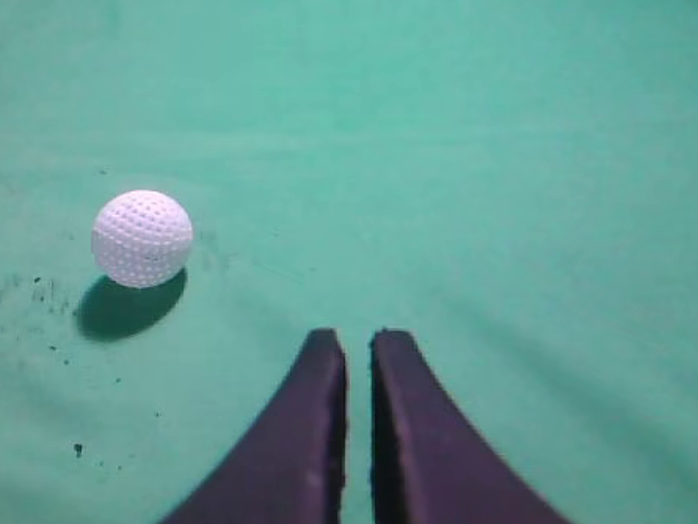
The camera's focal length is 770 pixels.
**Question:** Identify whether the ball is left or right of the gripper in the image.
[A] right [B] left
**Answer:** B

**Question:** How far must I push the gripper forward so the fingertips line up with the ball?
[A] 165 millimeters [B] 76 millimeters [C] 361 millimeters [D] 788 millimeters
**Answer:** A

